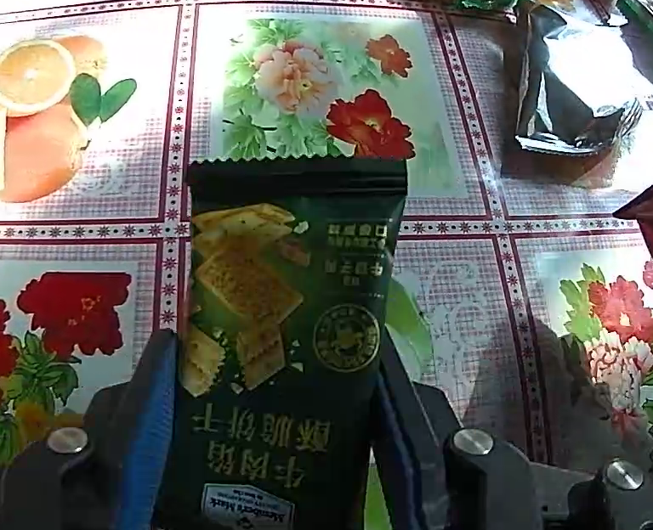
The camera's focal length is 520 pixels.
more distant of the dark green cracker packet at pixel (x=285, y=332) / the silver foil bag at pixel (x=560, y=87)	The silver foil bag.
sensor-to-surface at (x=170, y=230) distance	0.175m.
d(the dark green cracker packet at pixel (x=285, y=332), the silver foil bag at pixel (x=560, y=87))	0.173m.
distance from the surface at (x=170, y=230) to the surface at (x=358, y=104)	0.093m.
